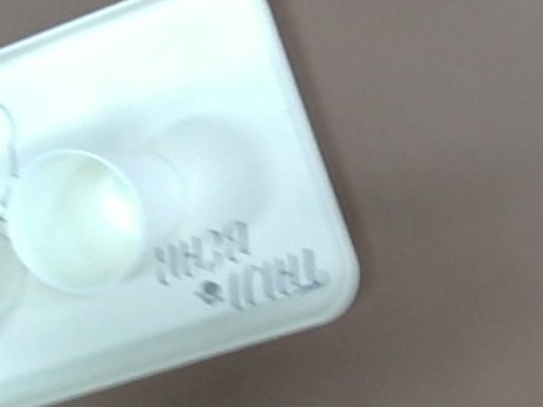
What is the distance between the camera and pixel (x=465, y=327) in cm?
approximately 47.3 cm
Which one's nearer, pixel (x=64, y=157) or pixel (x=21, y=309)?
pixel (x=64, y=157)
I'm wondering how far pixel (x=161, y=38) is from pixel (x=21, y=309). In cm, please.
approximately 20.1 cm
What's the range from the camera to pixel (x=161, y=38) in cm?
approximately 49.4 cm
